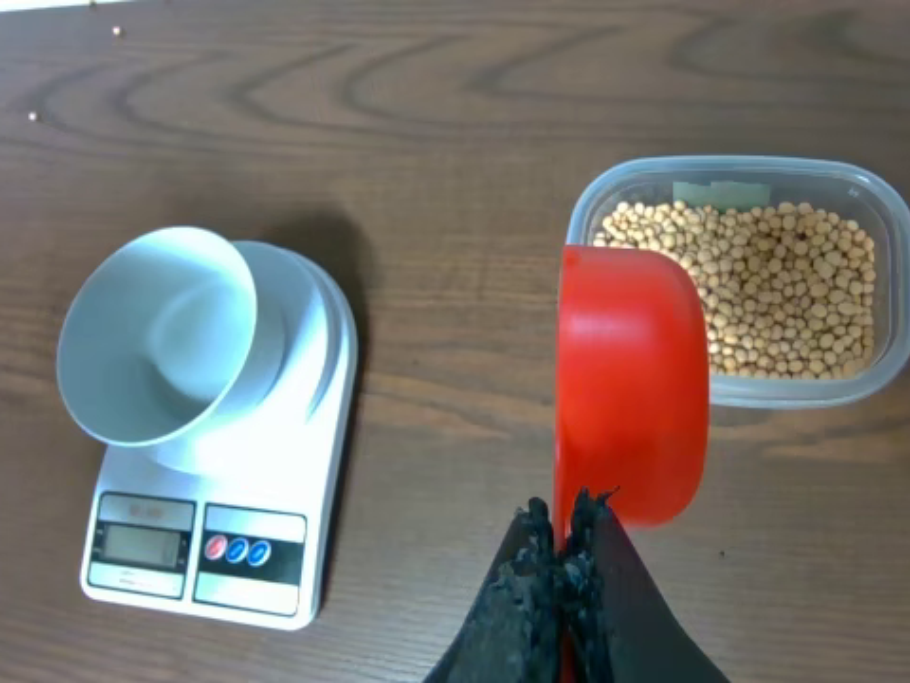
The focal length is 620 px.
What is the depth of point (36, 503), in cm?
40.1
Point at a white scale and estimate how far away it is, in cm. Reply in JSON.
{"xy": [213, 501], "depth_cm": 35.7}
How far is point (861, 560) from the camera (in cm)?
30.6
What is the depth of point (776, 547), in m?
0.32
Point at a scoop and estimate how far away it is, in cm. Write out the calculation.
Pixel: (634, 332)
Edges: (558, 394), (708, 398)
Apparent span = √((708 − 558)² + (398 − 394)²) = 150 px
Physical span ≈ 2.7 cm
Distance from the camera = focal length × physical span / apparent span = 620 × 2.7 / 150 = 11.2 cm
